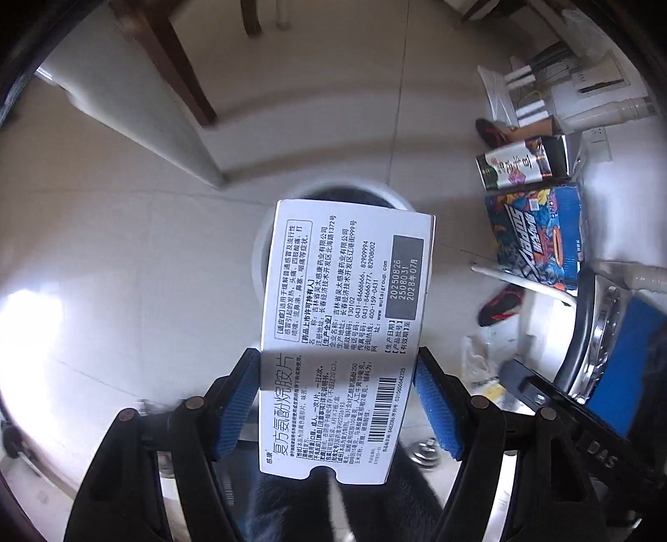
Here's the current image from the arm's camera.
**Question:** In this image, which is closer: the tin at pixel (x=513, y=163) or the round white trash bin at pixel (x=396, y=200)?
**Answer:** The round white trash bin

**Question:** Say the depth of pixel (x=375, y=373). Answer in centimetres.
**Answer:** 10.4 centimetres

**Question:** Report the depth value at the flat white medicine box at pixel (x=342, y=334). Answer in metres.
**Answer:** 0.105 metres

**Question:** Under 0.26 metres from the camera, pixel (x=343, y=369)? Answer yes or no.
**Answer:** Yes

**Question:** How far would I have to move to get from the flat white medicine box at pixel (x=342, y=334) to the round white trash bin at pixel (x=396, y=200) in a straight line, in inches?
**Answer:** 10.9 inches

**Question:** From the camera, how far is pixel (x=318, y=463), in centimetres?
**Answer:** 10.6 centimetres

